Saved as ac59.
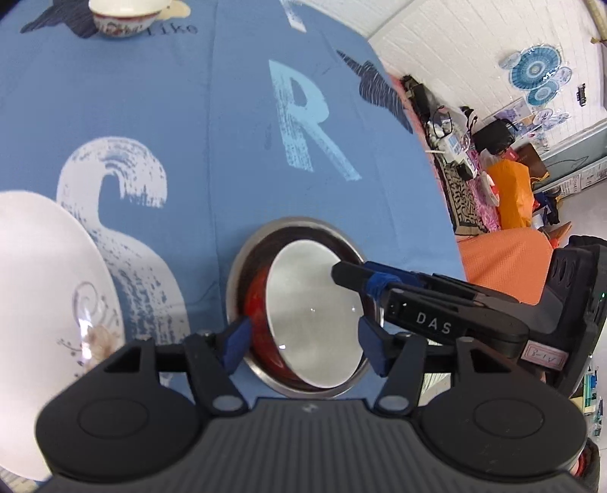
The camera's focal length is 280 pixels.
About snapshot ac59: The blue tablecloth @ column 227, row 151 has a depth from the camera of 264 millimetres.
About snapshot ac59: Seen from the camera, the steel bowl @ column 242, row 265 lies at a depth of 183 millimetres.
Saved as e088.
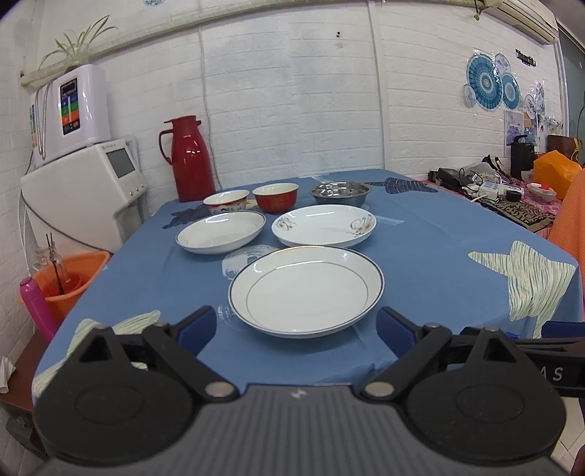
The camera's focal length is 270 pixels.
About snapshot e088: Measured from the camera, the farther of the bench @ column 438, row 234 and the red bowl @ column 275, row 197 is the red bowl.
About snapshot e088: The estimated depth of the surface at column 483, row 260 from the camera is 354 millimetres.
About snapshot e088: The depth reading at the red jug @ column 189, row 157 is 814 millimetres.
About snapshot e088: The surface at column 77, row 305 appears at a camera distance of 336 millimetres.
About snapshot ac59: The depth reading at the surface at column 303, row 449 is 45 millimetres.
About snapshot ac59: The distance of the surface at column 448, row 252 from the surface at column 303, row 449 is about 488 millimetres.
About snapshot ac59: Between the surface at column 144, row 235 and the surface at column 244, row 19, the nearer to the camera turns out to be the surface at column 144, row 235.
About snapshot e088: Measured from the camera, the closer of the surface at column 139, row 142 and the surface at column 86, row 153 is the surface at column 86, row 153.
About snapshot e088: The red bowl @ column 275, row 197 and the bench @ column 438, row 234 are 349 millimetres apart.
